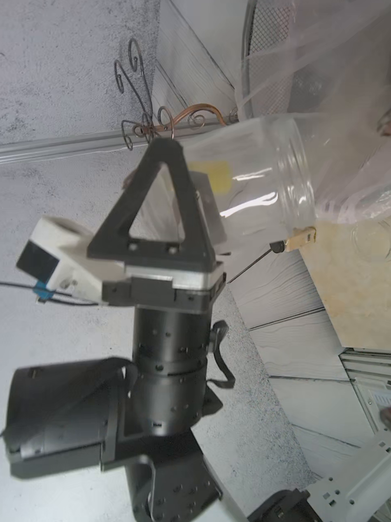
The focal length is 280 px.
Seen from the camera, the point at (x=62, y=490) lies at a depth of 52.6cm.
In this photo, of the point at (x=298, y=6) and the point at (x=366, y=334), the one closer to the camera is the point at (x=298, y=6).
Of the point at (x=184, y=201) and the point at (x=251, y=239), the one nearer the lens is the point at (x=184, y=201).
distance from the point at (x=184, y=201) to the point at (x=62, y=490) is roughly 63.3cm
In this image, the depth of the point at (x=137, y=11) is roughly 49.5cm.
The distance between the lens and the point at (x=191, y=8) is 51.2cm.
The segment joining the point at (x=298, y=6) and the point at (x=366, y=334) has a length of 60.0cm.
